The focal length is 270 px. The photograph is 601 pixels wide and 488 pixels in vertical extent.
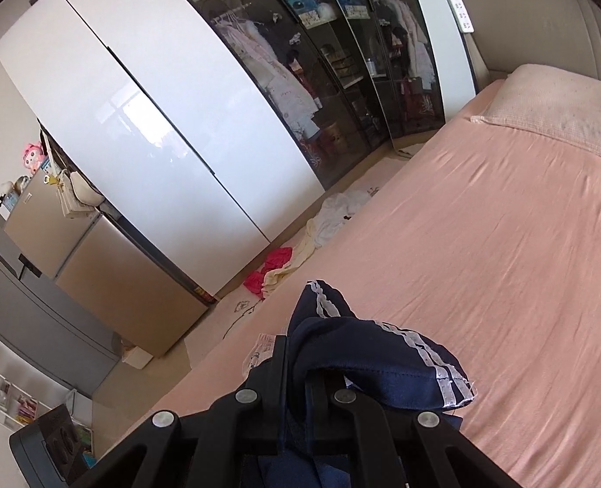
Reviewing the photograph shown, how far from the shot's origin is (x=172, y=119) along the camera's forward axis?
0.83 meters

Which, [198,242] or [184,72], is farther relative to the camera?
[198,242]

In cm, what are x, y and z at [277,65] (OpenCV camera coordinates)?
(-9.5, -78.7, 98.6)

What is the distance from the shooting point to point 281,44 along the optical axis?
0.96 meters

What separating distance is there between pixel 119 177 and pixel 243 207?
1.773 feet

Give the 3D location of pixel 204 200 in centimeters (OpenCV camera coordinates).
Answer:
(-38.6, -18.2, 103.6)

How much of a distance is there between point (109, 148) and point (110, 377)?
5.210ft

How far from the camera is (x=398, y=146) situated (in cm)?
140.4

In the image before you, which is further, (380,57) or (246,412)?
(380,57)

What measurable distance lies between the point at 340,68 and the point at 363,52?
18.1cm

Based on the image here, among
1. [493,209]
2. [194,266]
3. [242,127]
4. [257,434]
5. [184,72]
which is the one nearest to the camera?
[257,434]

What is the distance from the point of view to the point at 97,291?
927 mm

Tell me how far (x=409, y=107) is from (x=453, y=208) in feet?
4.29

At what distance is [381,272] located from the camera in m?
0.39

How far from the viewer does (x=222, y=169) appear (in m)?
1.02

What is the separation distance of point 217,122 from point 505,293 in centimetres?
102.5

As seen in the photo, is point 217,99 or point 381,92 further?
point 381,92

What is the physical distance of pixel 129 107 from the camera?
73.1 centimetres

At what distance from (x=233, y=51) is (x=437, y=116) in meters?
1.27

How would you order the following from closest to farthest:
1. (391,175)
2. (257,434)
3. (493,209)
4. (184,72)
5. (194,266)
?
(257,434) → (493,209) → (184,72) → (194,266) → (391,175)

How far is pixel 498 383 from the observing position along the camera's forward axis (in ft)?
0.65

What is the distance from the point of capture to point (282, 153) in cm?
113.0

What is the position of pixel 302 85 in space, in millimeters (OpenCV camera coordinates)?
(9, -724, 1079)
